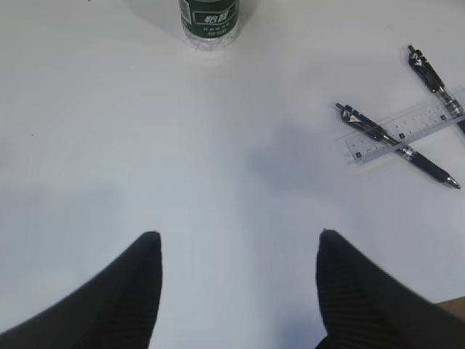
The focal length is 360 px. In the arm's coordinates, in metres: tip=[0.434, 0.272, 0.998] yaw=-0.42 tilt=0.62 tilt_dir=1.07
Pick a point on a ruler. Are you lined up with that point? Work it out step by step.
Ruler: pixel (407, 131)
Going straight down, the gripper lands at: (222, 255)
Gap right in the image ~ 0.191 m
Gap up in the image ~ 0.129 m
Image right, in the arm's axes = (cos(yaw), sin(yaw)) = (cos(-0.42), sin(-0.42)) = (0.913, -0.408)
Image up, in the arm's axes = (-sin(yaw), cos(yaw)) = (0.408, 0.913)
Move = gap right * image right + gap up * image up = 0.191 * (0.913, -0.408) + 0.129 * (0.408, 0.913) = (0.227, 0.040) m
Goal = tip + move = (0.434, 0.272) + (0.227, 0.040) = (0.661, 0.312) m
Distance to move = sqrt(0.227**2 + 0.040**2) = 0.230 m
Lined up (within 0.02 m)? 0.230 >= 0.02, so no
